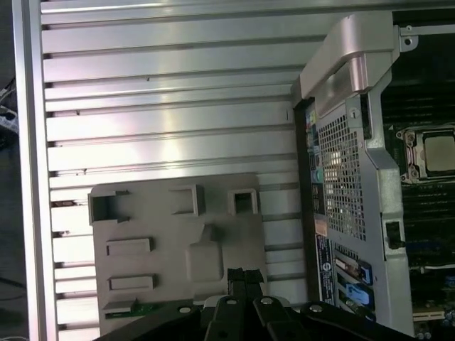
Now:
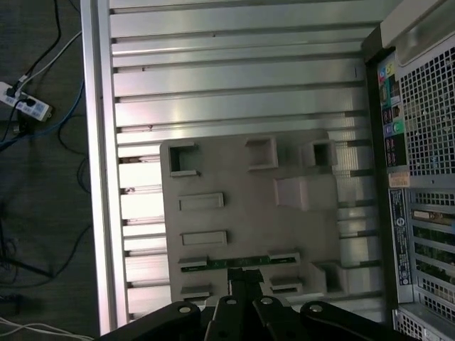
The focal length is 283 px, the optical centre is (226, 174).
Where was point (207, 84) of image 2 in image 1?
[139, 128]
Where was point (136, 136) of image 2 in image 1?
[69, 179]
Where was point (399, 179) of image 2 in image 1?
[321, 227]
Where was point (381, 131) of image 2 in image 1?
[308, 176]
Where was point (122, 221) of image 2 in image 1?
[54, 264]
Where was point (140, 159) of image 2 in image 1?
[74, 202]
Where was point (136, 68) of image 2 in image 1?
[70, 112]
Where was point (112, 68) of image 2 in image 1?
[45, 112]
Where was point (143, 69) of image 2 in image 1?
[77, 114]
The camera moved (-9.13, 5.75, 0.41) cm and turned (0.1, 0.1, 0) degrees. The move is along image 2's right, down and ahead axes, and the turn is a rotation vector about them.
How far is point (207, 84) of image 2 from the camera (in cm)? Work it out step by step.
In image 1: (139, 128)
Lens distortion: small
With the camera's turn undone = (139, 128) rotated by (-0.1, -0.1, 0) degrees = (138, 128)
Disparity in x = 138 - 207 = -69 px
Pixels from centre = 138 - 226 = -88 px
Depth = (focal length * move right - pixels from centre * move ahead) / disparity = (283 * (-9.13) - (-88) * 0.41) / (-69) = (-2583.79 - (-36.08)) / (-69) = -2547.71 / (-69) = 36.9 cm
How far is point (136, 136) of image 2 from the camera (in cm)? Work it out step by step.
In image 1: (69, 179)
Lens distortion: small
With the camera's turn undone = (69, 179) rotated by (-0.1, -0.1, 0) degrees = (68, 179)
Disparity in x = 68 - 136 = -68 px
Pixels from centre = 68 - 226 = -158 px
Depth = (focal length * move right - pixels from centre * move ahead) / disparity = (283 * (-9.13) - (-158) * 0.41) / (-68) = (-2583.79 - (-64.78)) / (-68) = -2519.01 / (-68) = 37.0 cm
